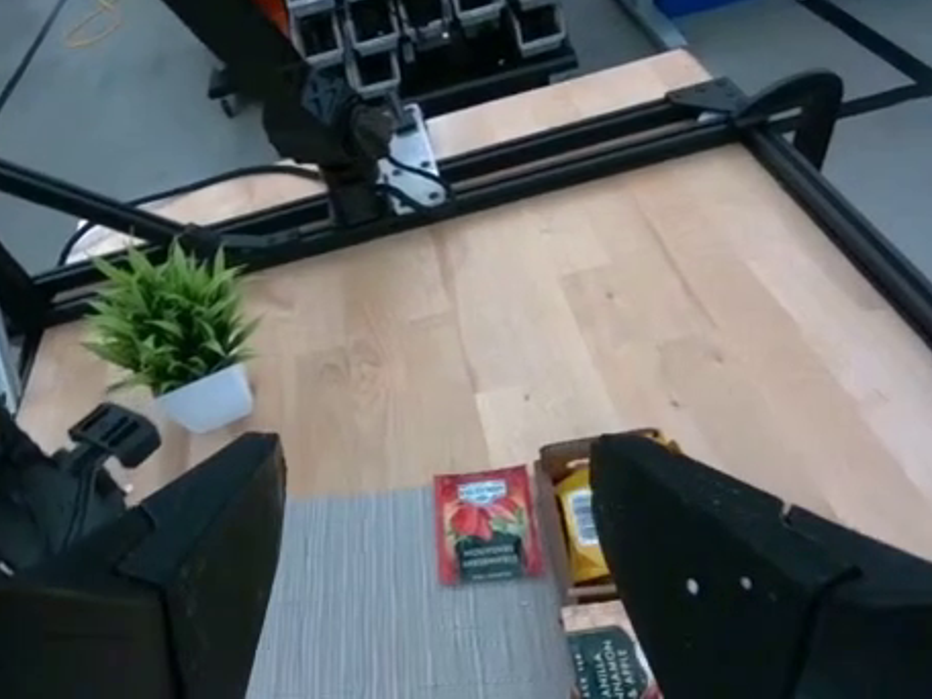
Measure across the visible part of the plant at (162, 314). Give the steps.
True span ≈ 11.9 cm
Opposite edges: (88, 342), (240, 287)
Span in pixels = sqrt((240 - 88)^2 + (342 - 287)^2) = 162 px
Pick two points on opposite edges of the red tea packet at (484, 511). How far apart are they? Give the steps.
True span ≈ 7.1 cm
Opposite edges: (480, 473), (492, 578)
Span in pixels = sqrt((492 - 480)^2 + (578 - 473)^2) = 106 px
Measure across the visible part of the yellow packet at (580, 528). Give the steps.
True span ≈ 6.0 cm
Opposite edges: (569, 474), (590, 578)
Span in pixels = sqrt((590 - 569)^2 + (578 - 474)^2) = 106 px
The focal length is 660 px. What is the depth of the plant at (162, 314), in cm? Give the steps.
Distance from the camera = focal length * true span / span in pixels = 660 * 11.9 / 162 = 48.5 cm
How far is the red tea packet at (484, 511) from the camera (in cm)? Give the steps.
Distance from the camera = focal length * true span / span in pixels = 660 * 7.1 / 106 = 44.2 cm
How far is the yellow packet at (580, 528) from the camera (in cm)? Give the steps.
Distance from the camera = focal length * true span / span in pixels = 660 * 6.0 / 106 = 37.4 cm
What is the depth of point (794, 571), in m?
0.06
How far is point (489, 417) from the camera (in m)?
0.49
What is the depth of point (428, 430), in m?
0.50
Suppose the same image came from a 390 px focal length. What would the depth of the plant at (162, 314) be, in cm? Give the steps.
Distance from the camera = focal length * true span / span in pixels = 390 * 11.9 / 162 = 28.6 cm
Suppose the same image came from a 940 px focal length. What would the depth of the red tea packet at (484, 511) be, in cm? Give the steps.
Distance from the camera = focal length * true span / span in pixels = 940 * 7.1 / 106 = 63.0 cm
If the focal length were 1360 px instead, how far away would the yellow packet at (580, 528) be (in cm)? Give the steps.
Distance from the camera = focal length * true span / span in pixels = 1360 * 6.0 / 106 = 77.0 cm
